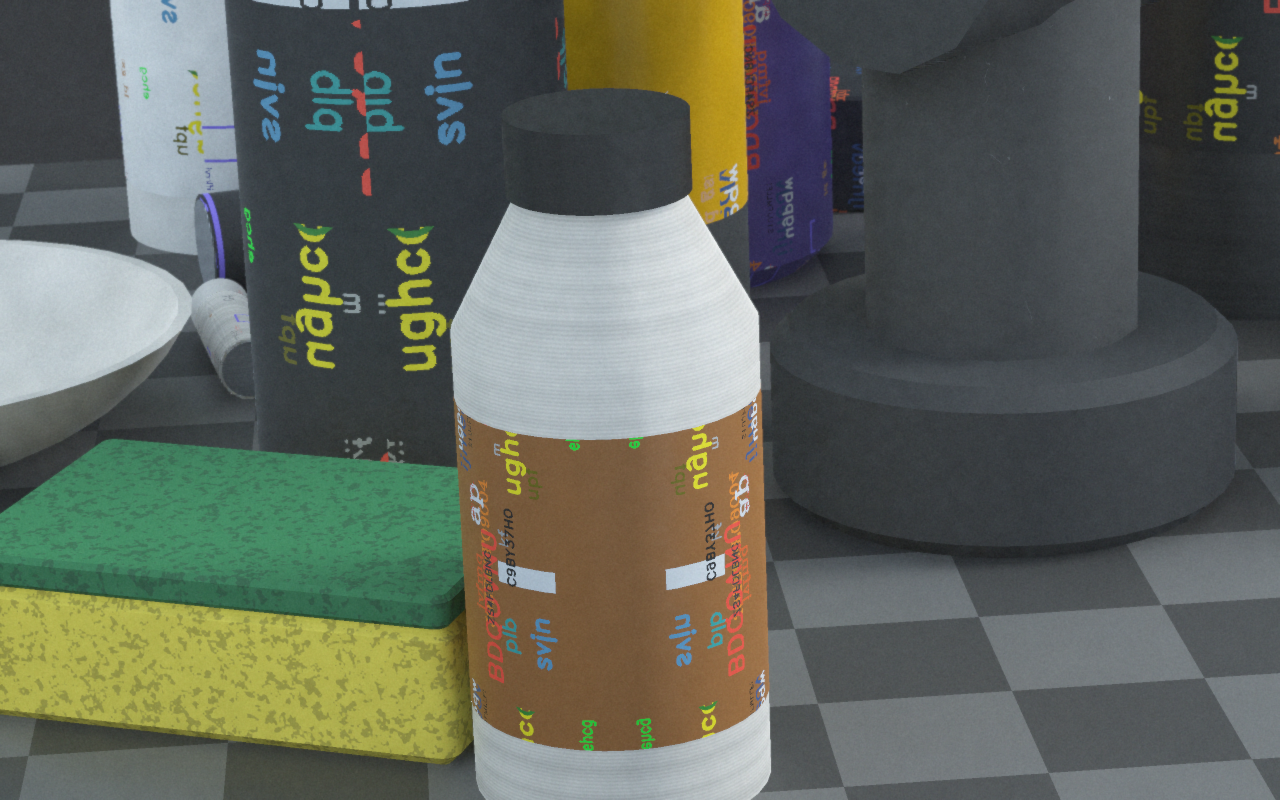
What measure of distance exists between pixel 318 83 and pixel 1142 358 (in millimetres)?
168

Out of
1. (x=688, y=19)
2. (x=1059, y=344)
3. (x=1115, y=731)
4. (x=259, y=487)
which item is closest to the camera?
(x=1115, y=731)

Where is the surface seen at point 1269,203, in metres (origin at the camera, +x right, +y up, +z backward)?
(0.145, 0.045, -0.799)

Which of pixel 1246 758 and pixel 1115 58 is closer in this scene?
pixel 1246 758

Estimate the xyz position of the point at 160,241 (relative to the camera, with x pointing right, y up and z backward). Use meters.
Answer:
(-0.124, 0.041, -0.898)

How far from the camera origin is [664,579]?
1.809 ft

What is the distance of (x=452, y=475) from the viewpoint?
638 mm

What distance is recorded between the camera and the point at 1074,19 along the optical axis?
65.8cm

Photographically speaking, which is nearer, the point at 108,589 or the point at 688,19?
the point at 108,589

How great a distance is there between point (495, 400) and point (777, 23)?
0.975 feet

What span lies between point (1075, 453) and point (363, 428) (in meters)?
0.138

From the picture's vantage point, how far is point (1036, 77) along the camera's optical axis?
0.659 m

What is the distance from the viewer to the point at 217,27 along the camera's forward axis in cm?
87.2

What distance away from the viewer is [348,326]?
67.0 cm

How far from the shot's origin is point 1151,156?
2.654 feet

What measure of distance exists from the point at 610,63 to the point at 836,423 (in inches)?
4.22

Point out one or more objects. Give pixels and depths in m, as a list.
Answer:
- battery (226, 333): 0.785 m
- sponge (241, 600): 0.593 m

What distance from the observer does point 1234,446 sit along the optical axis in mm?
698
